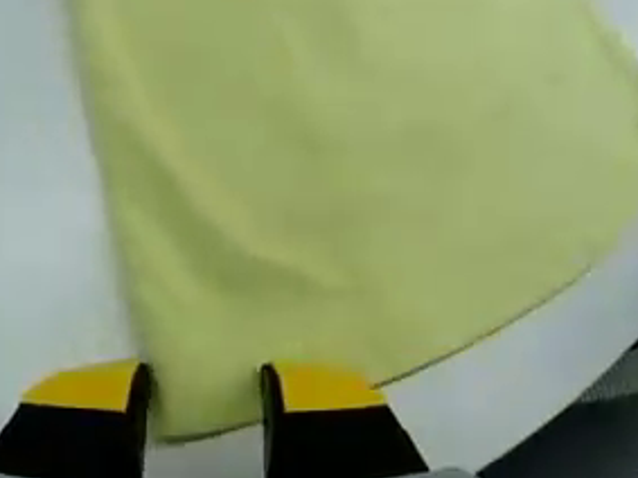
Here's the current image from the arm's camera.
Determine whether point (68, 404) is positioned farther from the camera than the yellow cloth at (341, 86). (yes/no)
no
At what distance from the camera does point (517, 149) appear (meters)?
About 0.203 meters.
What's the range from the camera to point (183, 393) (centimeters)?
The camera is 12.7 centimeters from point (183, 393).
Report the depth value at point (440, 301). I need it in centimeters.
I'd estimate 16.5 centimeters.
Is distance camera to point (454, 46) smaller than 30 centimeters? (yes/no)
yes
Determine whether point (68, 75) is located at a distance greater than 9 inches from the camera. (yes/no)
no
